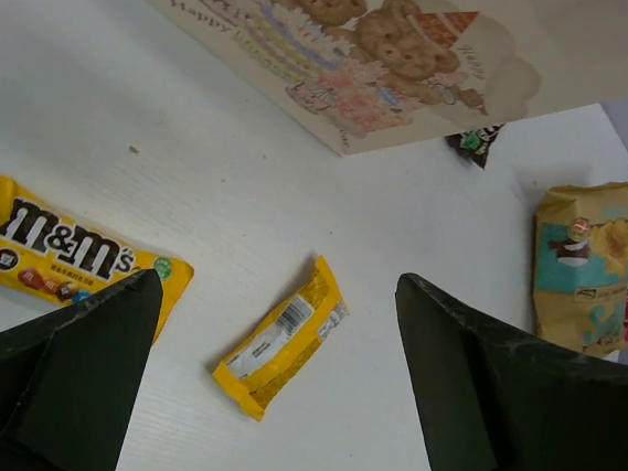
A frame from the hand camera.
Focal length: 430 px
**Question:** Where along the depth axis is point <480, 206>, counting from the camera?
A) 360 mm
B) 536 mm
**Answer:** B) 536 mm

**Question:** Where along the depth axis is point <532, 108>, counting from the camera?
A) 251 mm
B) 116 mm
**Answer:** A) 251 mm

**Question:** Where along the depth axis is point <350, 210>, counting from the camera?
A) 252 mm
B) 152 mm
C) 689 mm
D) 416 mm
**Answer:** D) 416 mm

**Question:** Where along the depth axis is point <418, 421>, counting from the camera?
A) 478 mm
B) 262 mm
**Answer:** A) 478 mm

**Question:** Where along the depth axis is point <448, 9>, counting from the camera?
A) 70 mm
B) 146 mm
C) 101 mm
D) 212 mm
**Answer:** D) 212 mm

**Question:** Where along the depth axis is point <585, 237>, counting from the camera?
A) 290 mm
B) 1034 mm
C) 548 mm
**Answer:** C) 548 mm

